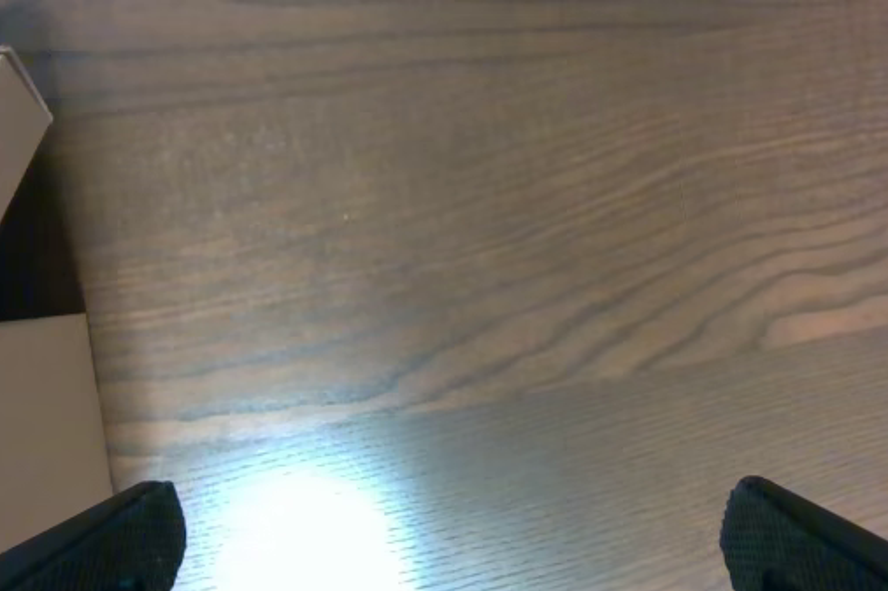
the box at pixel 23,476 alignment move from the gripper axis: left by 7.8 inches, down by 4.2 inches
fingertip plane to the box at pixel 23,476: 5.2 inches
